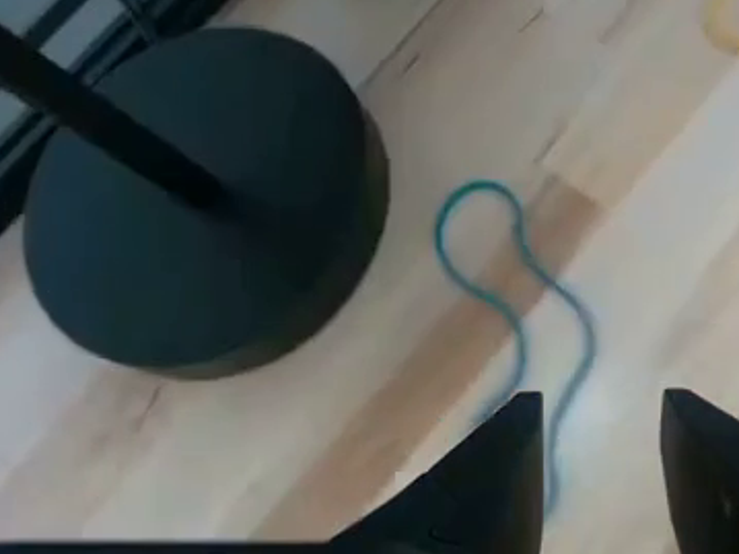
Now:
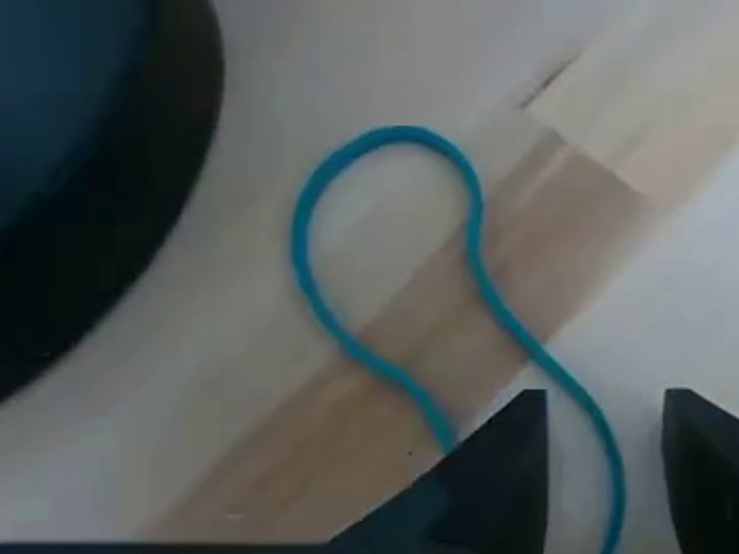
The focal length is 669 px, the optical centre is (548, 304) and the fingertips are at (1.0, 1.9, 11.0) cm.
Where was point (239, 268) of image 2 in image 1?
[414, 256]
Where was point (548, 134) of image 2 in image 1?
[551, 174]
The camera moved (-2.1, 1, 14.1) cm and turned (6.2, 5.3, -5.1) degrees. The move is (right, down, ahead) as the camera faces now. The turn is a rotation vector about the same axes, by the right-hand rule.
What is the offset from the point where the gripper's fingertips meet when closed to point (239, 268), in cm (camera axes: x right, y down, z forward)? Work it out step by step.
Match in image 1: (414, 256)
Lens distortion: small
Corrected for the turn = (414, 256) rotated by (-6.2, -5.3, 5.1) degrees = (350, 313)
Disparity in x = 350 - 239 = 111 px
Pixels from centre = 350 - 548 = -198 px
Depth = (focal length × move right - pixels from centre × move ahead) / disparity = (669 × (-2.1) - (-198) × 14.1) / 111 = (-1404.9 - (-2791.8)) / 111 = 1386.9 / 111 = 12.5 cm
Right of the camera = (x - centre x) × depth / focal length = (239 - 548) × 12.5 / 669 = -5.8 cm
Down from the camera = (y - centre y) × depth / focal length = (268 - 304) × 12.5 / 669 = -0.7 cm
From the fingertips = (right, down, depth) - fingertips = (-5.8, -0.7, 12.5) - (1.0, 1.9, 11.0) = (-6.8, -2.6, 1.5) cm
Would closing now pinch that exact spot? no
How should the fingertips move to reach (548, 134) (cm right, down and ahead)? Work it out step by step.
Match in image 1: (551, 174)
Lens distortion: small
Corrected for the turn = (551, 174) rotated by (-6.2, -5.3, 5.1) degrees = (498, 246)
Disparity in y = 246 - 134 = 112 px
Pixels from centre = 246 - 304 = -58 px
Depth = (focal length × move down - pixels from centre × move ahead) / disparity = (669 × 1 - (-58) × 14.1) / 112 = (669 - (-817.8)) / 112 = 1486.8 / 112 = 13.3 cm
Right of the camera = (x - centre x) × depth / focal length = (548 - 548) × 13.3 / 669 = 0.0 cm
Down from the camera = (y - centre y) × depth / focal length = (134 - 304) × 13.3 / 669 = -3.4 cm
From the fingertips = (right, down, depth) - fingertips = (0.0, -3.4, 13.3) - (1.0, 1.9, 11.0) = (-1.0, -5.3, 2.3) cm
Would closing now pinch that exact spot? no
